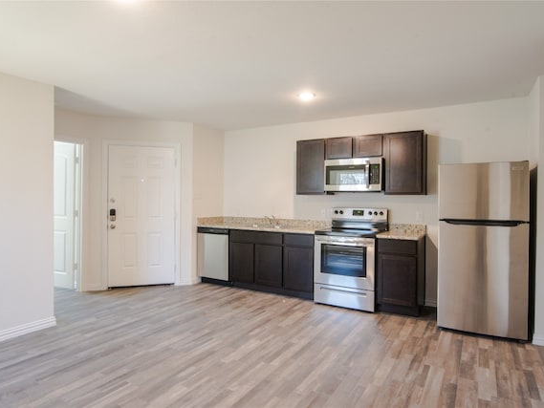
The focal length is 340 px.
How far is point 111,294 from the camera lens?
15.0 feet

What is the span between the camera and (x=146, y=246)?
16.4 ft

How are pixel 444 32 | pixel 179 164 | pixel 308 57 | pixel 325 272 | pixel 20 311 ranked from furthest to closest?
pixel 179 164 → pixel 325 272 → pixel 20 311 → pixel 308 57 → pixel 444 32

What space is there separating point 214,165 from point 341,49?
3.40m

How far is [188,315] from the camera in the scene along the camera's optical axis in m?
3.74

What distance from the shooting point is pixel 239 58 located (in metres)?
2.74

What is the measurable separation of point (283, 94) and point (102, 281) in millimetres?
3503

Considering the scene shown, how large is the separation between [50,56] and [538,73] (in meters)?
4.09

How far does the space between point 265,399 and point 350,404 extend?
1.74 ft

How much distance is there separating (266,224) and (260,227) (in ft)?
1.45

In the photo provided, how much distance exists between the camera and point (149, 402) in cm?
214

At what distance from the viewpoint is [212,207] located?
550cm

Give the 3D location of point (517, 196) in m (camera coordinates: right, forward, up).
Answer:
(2.19, 2.95, 0.07)

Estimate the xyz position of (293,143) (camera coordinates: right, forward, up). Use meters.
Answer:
(0.33, 5.05, 0.89)

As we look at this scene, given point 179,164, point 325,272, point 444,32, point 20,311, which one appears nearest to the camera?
point 444,32

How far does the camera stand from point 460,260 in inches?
126

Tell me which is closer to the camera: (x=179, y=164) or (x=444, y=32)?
(x=444, y=32)

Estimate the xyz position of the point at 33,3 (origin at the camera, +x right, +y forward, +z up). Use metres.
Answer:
(-1.38, 2.04, 1.17)

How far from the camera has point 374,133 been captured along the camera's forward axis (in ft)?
14.5

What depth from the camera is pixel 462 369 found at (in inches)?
99.3

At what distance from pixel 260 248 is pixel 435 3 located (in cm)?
344

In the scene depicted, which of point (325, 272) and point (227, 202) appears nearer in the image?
point (325, 272)

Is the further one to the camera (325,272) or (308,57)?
(325,272)
